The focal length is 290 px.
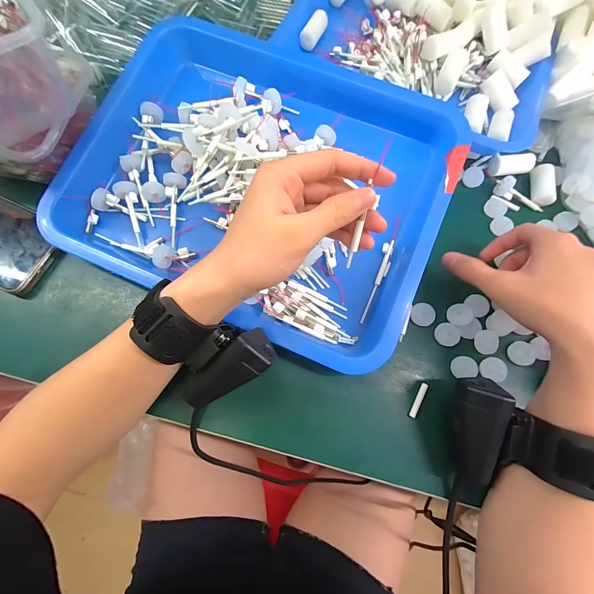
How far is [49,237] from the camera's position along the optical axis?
25.4cm

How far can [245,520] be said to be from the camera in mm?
406

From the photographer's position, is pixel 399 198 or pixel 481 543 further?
pixel 399 198

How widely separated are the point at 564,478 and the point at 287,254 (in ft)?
0.703

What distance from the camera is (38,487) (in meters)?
0.189

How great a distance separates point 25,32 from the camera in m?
0.187

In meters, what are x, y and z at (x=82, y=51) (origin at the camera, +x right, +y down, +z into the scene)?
(-0.246, -0.281, 0.337)

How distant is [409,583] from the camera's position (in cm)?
39.2

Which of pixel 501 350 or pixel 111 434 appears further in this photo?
pixel 501 350

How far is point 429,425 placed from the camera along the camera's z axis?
9.58 inches

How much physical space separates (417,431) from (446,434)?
0.023m

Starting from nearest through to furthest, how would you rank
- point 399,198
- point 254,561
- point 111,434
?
point 111,434 → point 399,198 → point 254,561

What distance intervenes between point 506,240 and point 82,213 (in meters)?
0.393

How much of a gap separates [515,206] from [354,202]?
237 mm

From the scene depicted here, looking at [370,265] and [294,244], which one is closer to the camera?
[294,244]

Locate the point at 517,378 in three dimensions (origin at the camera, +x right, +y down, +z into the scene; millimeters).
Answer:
(197, 73, 258)

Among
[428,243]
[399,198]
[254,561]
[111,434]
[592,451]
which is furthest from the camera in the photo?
[254,561]

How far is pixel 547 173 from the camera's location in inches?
12.09

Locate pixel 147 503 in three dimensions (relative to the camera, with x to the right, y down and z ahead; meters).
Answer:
(-0.206, 0.284, 0.395)

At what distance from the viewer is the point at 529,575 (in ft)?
0.593

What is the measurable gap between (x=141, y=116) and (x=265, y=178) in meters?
0.215

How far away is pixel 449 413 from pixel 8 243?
1.369 feet

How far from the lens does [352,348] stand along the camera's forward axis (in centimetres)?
25.7
